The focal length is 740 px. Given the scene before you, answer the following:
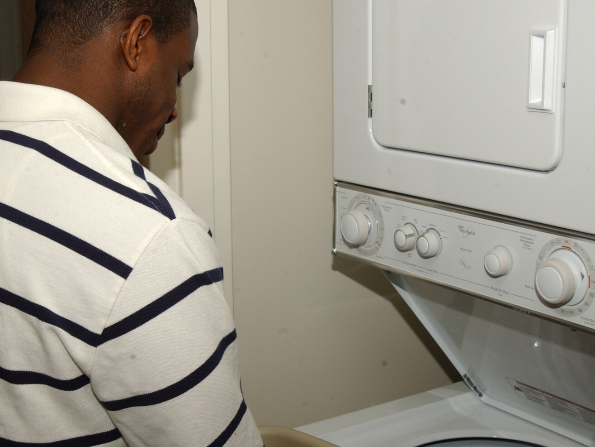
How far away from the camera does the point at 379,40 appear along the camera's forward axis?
1337mm

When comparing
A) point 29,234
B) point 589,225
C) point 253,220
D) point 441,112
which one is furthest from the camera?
point 253,220

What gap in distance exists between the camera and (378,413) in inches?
67.6

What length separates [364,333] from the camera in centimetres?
189

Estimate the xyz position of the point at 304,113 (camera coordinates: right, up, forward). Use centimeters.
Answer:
(2, 26, 173)

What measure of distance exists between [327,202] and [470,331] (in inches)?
19.1

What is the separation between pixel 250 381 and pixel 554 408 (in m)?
0.69

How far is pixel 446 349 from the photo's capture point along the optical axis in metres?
1.68

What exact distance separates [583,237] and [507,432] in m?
0.73

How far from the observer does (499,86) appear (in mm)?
1085

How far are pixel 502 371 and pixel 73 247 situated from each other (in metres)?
1.09

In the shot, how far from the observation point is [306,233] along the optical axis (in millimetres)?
1767

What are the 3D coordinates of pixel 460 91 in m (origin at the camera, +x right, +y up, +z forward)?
(0.26, 0.21, 1.16)

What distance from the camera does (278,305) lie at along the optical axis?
1.74m

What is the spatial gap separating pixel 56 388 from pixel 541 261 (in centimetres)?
69

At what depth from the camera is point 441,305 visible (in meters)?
1.53

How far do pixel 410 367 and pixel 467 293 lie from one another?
823 millimetres

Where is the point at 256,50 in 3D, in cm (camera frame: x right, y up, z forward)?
(-9, 38, 163)

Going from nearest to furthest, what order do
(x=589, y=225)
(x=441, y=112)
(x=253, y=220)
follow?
1. (x=589, y=225)
2. (x=441, y=112)
3. (x=253, y=220)

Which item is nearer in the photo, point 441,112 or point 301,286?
point 441,112

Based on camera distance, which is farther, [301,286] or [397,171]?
[301,286]

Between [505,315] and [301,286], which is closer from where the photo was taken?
[505,315]

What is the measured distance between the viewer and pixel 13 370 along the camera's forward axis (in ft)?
2.60
